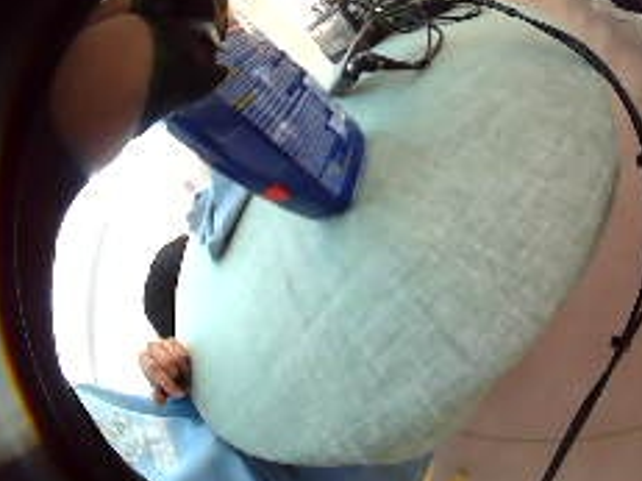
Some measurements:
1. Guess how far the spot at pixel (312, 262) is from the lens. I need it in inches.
4.8in.
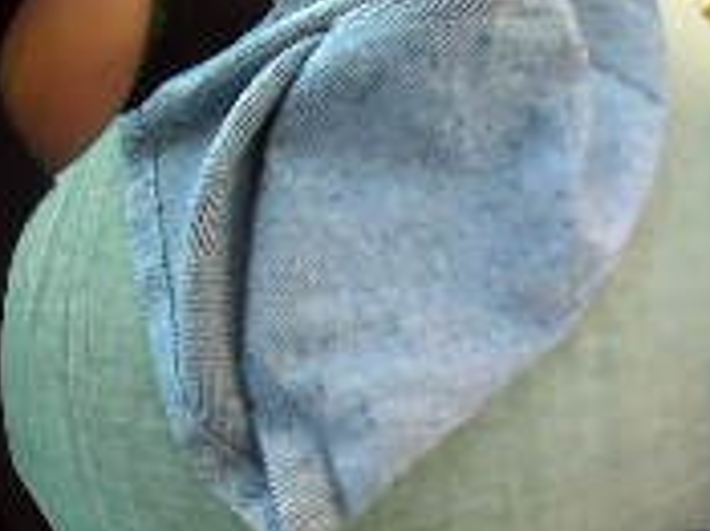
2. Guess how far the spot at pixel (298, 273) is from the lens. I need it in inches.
4.1in.
